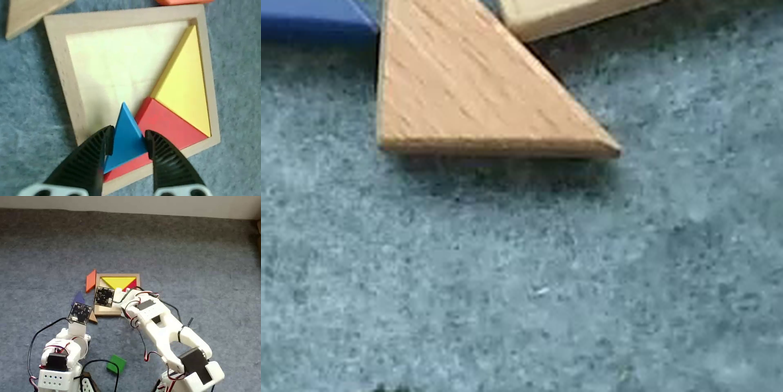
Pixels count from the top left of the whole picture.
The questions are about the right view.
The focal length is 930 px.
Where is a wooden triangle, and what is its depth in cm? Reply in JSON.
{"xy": [463, 75], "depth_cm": 13.0}
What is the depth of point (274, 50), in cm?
14.4
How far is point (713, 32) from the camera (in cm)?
13.5
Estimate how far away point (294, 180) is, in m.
0.141
